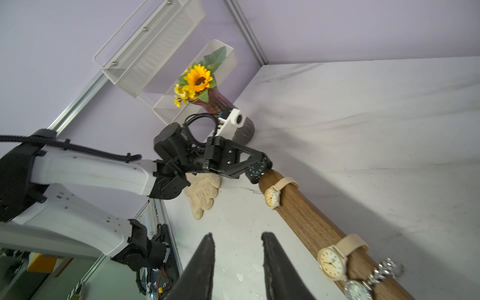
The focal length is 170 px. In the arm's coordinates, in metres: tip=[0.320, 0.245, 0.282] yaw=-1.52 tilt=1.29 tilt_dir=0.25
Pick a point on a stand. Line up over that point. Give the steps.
Stand: at (306, 220)
Where the gripper would land: (336, 292)
Error right in the picture ~ 0.002 m
Error up in the picture ~ 0.071 m
Picture right, in the arm's axes = (cos(yaw), sin(yaw)) = (cos(-1.52), sin(-1.52)) = (0.051, -0.999)
Picture up, in the arm's axes = (-sin(yaw), cos(yaw)) = (0.999, 0.051)
Move = error right * picture right + error up * picture up = 0.002 * (0.051, -0.999) + 0.071 * (0.999, 0.051) = (0.071, 0.002) m
New position = tip + move = (0.320, 0.245) + (0.071, 0.002) = (0.391, 0.247) m
Length of the move = sqrt(0.071**2 + 0.002**2) = 0.071 m
Lined up before moving (within 0.02 m)? 0.071 >= 0.02, so no
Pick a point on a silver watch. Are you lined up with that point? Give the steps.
Silver watch: at (356, 290)
Where the gripper would land: (336, 292)
Error right in the picture ~ 0.036 m
Error up in the picture ~ -0.008 m
Picture right, in the arm's axes = (cos(yaw), sin(yaw)) = (cos(-1.52), sin(-1.52)) = (0.051, -0.999)
Picture up, in the arm's axes = (-sin(yaw), cos(yaw)) = (0.999, 0.051)
Move = error right * picture right + error up * picture up = 0.036 * (0.051, -0.999) + (-0.008) * (0.999, 0.051) = (-0.006, -0.036) m
New position = tip + move = (0.320, 0.245) + (-0.006, -0.036) = (0.314, 0.209) m
Length of the move = sqrt((-0.006)**2 + (-0.036)**2) = 0.036 m
Lined up (within 0.02 m)? 0.036 >= 0.02, so no
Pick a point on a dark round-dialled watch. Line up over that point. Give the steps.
Dark round-dialled watch: at (255, 169)
Where the gripper would land: (336, 292)
Error right in the picture ~ -0.062 m
Error up in the picture ~ 0.167 m
Picture right, in the arm's axes = (cos(yaw), sin(yaw)) = (cos(-1.52), sin(-1.52)) = (0.051, -0.999)
Picture up, in the arm's axes = (-sin(yaw), cos(yaw)) = (0.999, 0.051)
Move = error right * picture right + error up * picture up = -0.062 * (0.051, -0.999) + 0.167 * (0.999, 0.051) = (0.164, 0.070) m
New position = tip + move = (0.320, 0.245) + (0.164, 0.070) = (0.484, 0.315) m
Length of the move = sqrt(0.164**2 + 0.070**2) = 0.178 m
Lined up before moving (within 0.02 m)? 0.178 >= 0.02, so no
